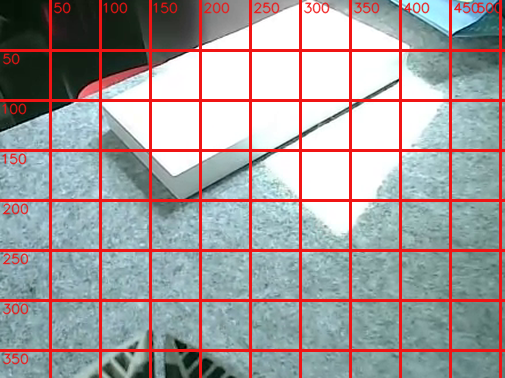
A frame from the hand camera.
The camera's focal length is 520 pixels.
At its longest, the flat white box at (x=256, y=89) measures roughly 19.0 centimetres.
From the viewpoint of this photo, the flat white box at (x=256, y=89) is 34.5 centimetres away.
